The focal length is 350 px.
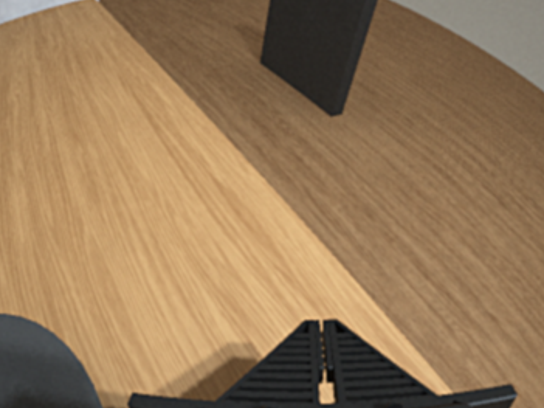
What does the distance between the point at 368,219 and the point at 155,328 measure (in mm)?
1038

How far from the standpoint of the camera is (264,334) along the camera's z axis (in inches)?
7.61

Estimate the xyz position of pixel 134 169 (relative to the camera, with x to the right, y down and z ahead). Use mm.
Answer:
(-113, -30, 274)

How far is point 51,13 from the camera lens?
0.58 m

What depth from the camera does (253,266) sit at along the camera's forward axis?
8.87 inches

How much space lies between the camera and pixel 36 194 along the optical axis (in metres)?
0.24

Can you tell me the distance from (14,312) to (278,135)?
1.29 meters

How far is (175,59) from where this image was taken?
1.82 metres

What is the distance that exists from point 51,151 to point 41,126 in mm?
53

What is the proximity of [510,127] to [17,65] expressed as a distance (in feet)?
8.37

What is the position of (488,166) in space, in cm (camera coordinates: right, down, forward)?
(109.5, -21.5, 154.4)

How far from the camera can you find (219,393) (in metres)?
0.17

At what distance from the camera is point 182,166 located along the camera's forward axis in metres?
0.28

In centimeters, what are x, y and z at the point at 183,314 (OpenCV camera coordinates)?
(-5.3, 6.4, 19.5)

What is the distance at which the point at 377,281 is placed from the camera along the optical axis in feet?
3.21

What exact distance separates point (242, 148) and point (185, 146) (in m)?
1.03

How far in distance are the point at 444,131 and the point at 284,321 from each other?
1808 millimetres

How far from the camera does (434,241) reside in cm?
112.4
